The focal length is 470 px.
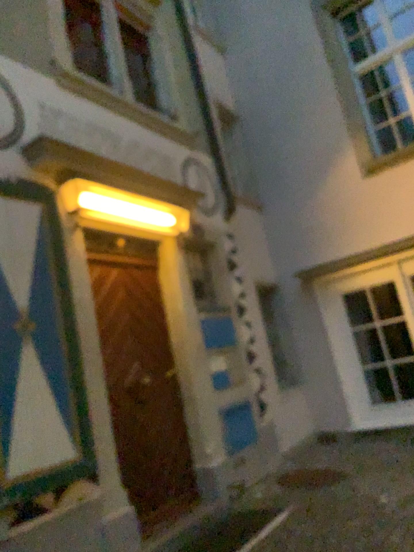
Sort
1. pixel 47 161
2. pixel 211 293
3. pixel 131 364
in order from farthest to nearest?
pixel 211 293 → pixel 131 364 → pixel 47 161

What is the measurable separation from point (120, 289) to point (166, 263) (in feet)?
2.00

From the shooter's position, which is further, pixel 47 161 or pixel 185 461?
pixel 185 461

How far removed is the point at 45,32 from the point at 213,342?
10.5 ft

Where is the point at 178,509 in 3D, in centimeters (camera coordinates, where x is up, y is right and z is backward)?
(-198, -22, -386)

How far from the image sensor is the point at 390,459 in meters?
4.62

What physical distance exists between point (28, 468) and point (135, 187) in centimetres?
245

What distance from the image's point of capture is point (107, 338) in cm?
383

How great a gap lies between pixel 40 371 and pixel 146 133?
2.86m

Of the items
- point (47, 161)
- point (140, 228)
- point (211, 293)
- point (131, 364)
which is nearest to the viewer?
point (47, 161)

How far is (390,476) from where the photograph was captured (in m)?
4.16

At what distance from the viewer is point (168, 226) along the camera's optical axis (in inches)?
182

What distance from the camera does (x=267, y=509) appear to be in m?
3.73

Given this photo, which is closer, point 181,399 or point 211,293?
point 181,399

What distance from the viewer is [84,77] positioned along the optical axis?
13.8 feet

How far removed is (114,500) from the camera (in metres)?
3.21

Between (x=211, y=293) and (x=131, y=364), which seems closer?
(x=131, y=364)

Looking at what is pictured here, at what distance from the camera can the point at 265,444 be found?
497cm

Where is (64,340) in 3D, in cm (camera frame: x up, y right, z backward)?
(-47, -95, -313)

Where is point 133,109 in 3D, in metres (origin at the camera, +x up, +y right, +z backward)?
(1.64, -0.74, -4.77)

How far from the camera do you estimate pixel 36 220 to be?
10.4ft

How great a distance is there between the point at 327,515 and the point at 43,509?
2064 millimetres

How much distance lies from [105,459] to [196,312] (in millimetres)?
1771
